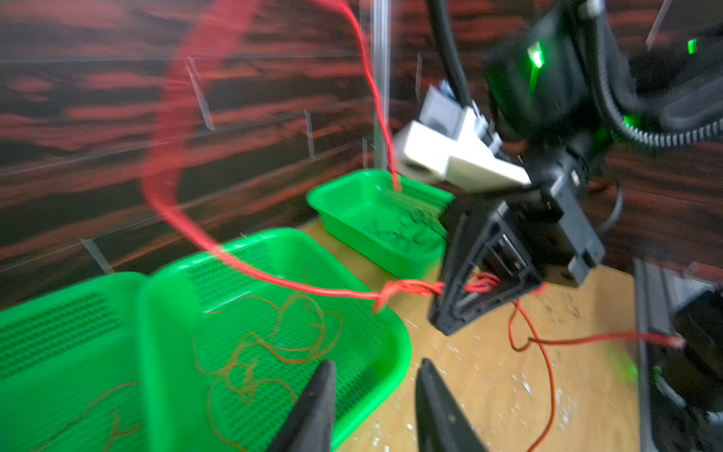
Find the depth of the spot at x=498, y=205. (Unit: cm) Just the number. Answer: 16
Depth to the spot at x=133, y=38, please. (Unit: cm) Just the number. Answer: 36
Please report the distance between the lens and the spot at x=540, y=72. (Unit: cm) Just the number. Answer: 16
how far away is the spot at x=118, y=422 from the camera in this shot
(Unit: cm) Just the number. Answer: 32
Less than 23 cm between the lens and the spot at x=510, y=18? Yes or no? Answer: No.
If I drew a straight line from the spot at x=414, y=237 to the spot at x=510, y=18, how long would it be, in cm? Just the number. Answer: 48
